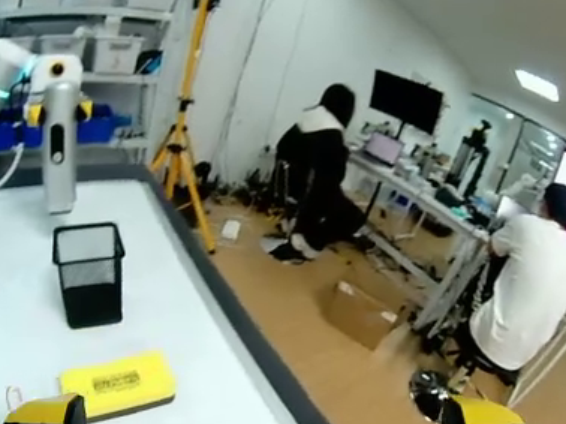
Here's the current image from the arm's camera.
Operator: Estimate how far point x=63, y=291 lies from point x=154, y=243 in the physical scene. Answer in mm.
Robot: It comes to 226mm.
Operator: How far does the camera sit from point x=154, y=243, in mm?
Robot: Point x=154, y=243 sits about 487mm away.
Operator: What depth does the camera see point x=63, y=291 at, in mm?
Robot: Approximately 263mm.
Operator: What's the range from the camera to point x=445, y=228, in mm?
Robot: Maybe 3695mm.
